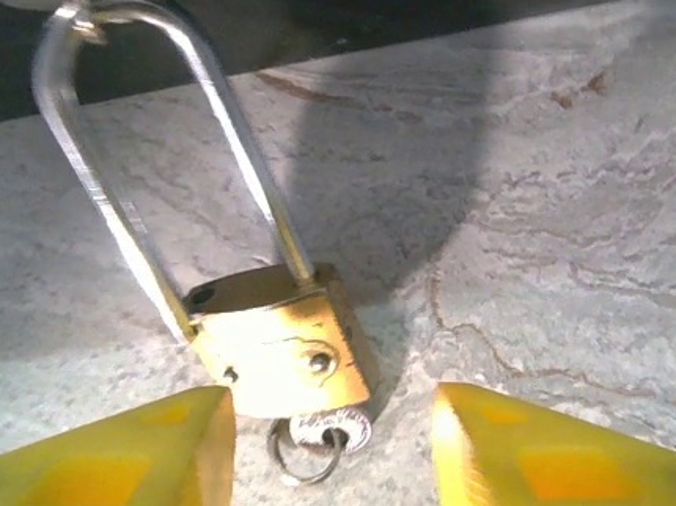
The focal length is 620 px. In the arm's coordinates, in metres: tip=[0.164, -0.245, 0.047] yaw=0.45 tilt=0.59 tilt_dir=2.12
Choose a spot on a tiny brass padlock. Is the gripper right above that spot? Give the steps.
Tiny brass padlock: pixel (288, 348)
Spot straight below the gripper: (337, 398)
Gap right in the picture ≈ -0.008 m
Gap up in the picture ≈ 0.008 m
Picture right, in the arm's axes = (cos(yaw), sin(yaw)) = (cos(0.45), sin(0.45)) = (0.900, 0.435)
Picture up, in the arm's axes = (-sin(yaw), cos(yaw)) = (-0.435, 0.900)
Move = gap right × picture right + gap up × picture up = -0.008 × (0.900, 0.435) + 0.008 × (-0.435, 0.900) = (-0.011, 0.004) m
Goal = tip + move = (0.164, -0.245) + (-0.011, 0.004) = (0.153, -0.241) m
Distance to move = √((-0.011)² + 0.004²) = 0.012 m
Lined up (within 0.02 m)? 0.012 < 0.02, so yes
